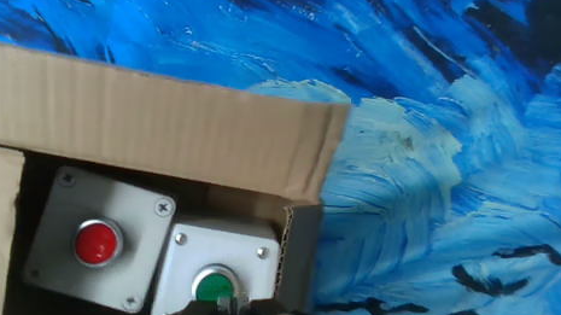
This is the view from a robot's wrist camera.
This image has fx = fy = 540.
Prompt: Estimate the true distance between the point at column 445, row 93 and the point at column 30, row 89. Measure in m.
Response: Around 0.314 metres.

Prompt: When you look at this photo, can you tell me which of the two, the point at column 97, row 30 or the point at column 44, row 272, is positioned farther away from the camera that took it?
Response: The point at column 97, row 30.

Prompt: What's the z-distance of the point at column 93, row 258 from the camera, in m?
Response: Around 0.311 metres.

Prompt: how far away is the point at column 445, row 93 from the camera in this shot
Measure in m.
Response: Around 0.440 metres.

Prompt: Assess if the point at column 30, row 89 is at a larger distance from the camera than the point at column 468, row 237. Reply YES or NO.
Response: NO.

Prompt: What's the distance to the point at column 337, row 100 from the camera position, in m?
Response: Around 0.429 metres.

